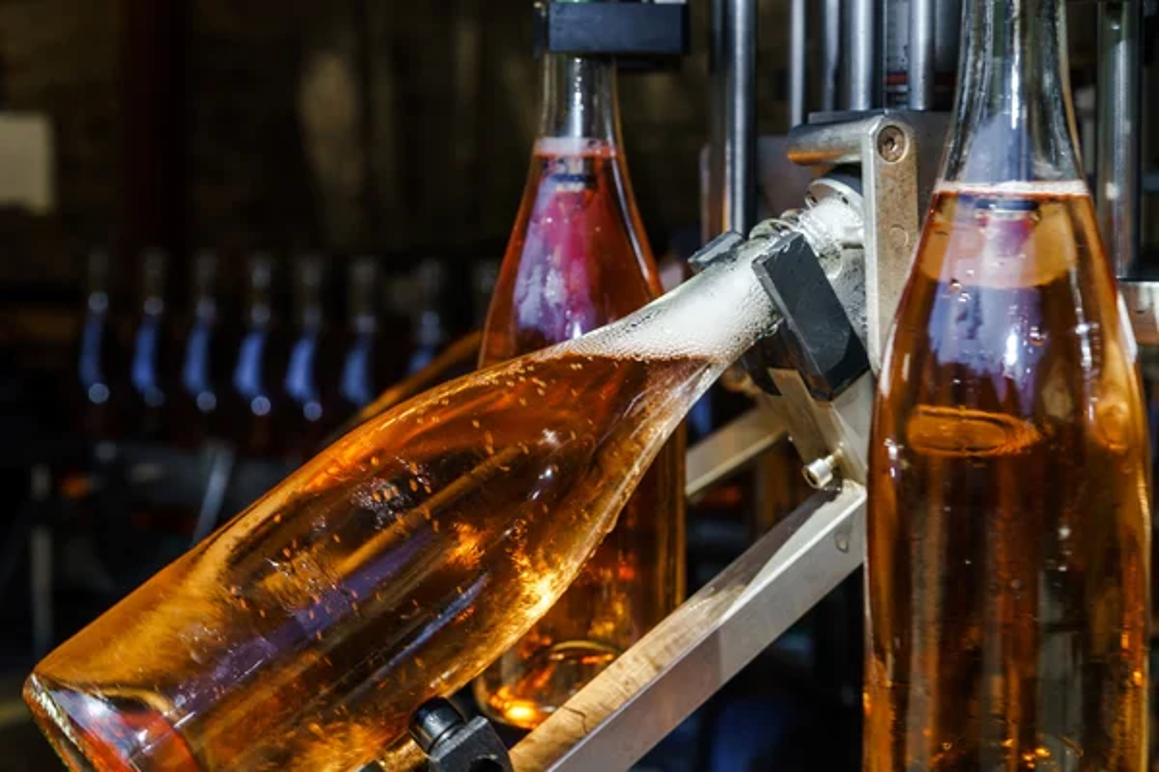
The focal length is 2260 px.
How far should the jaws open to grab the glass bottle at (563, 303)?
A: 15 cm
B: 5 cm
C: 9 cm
C: 9 cm
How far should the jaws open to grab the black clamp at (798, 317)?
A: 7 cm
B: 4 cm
B: 4 cm
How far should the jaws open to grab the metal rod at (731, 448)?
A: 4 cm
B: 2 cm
B: 2 cm
